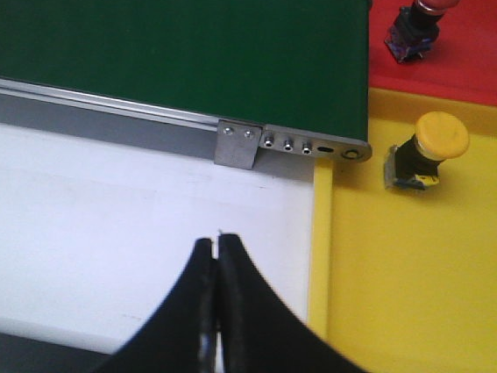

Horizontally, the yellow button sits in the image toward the right.
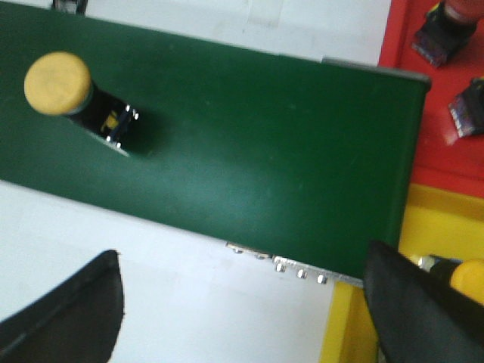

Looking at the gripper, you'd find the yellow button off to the left in this shot.
